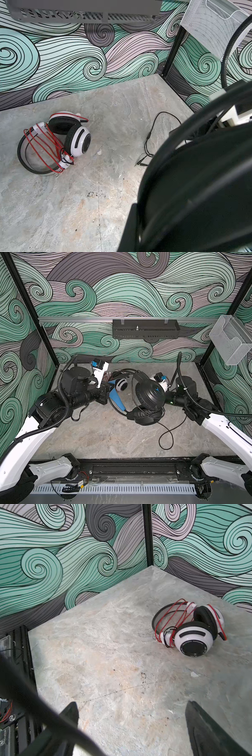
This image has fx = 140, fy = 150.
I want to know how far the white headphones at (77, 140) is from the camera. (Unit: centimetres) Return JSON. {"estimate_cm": 46.3}
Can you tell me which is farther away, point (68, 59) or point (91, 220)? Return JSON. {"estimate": "point (68, 59)"}
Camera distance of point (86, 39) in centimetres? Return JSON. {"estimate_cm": 58.1}
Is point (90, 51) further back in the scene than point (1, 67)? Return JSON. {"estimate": true}
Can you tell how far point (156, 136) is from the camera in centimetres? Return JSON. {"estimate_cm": 63.3}
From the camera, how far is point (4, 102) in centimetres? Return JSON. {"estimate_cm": 59.0}
